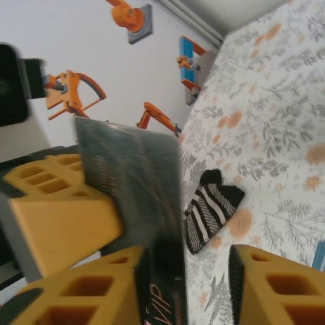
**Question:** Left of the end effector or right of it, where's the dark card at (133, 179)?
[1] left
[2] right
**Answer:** [1] left

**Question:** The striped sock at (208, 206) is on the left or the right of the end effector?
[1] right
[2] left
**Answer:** [1] right

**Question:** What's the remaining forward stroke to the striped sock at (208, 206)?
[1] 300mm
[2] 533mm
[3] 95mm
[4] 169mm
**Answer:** [1] 300mm

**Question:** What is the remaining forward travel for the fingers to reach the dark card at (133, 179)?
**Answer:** 8mm

